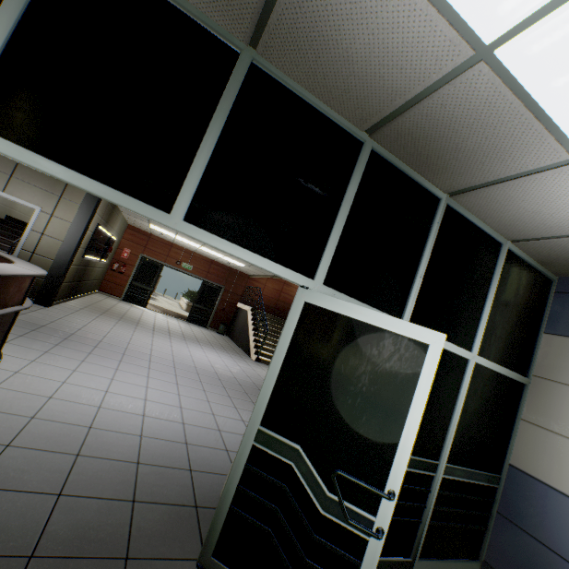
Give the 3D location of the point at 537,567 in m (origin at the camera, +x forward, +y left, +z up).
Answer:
(2.71, -2.35, -2.63)

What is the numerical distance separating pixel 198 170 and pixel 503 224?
2801mm

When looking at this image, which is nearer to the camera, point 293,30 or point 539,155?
point 293,30

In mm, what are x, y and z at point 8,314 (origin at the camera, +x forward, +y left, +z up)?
(3124, 2897, -313)

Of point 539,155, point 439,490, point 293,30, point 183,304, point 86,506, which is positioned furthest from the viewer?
point 183,304

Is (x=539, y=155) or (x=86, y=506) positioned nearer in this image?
(x=539, y=155)

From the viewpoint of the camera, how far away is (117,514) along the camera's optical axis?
2.12 m

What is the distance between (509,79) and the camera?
5.10 ft

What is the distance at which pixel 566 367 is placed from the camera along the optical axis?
306cm

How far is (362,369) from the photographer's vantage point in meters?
1.96

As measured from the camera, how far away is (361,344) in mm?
1994

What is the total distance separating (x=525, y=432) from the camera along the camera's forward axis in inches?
124

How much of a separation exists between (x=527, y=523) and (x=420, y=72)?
13.4 feet

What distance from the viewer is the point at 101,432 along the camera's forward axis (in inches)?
118

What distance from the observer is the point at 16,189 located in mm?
6884

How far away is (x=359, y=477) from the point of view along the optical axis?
1.83 metres

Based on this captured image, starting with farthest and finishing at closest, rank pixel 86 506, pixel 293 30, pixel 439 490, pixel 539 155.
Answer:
pixel 439 490
pixel 86 506
pixel 539 155
pixel 293 30

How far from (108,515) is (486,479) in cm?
352

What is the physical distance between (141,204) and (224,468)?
2.84 m

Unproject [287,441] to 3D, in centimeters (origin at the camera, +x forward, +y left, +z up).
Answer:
(197, -2, -105)

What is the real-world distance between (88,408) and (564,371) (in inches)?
204

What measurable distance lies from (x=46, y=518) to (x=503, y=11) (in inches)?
146

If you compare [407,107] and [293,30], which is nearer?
[293,30]
